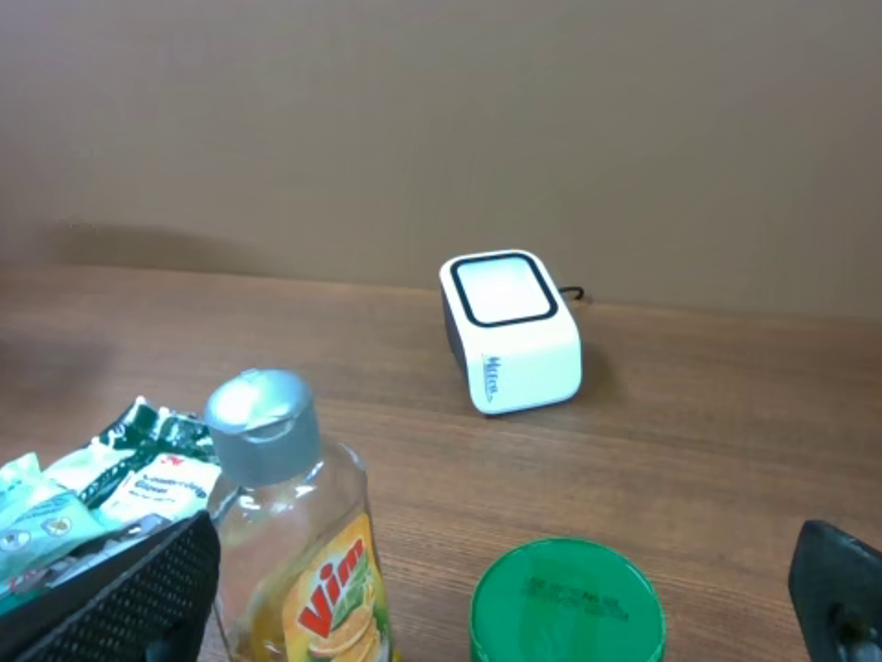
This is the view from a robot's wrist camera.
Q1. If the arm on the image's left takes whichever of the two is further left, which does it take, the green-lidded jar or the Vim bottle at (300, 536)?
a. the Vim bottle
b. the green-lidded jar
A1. a

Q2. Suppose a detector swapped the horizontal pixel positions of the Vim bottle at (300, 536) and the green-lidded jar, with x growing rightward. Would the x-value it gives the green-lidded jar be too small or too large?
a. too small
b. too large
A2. a

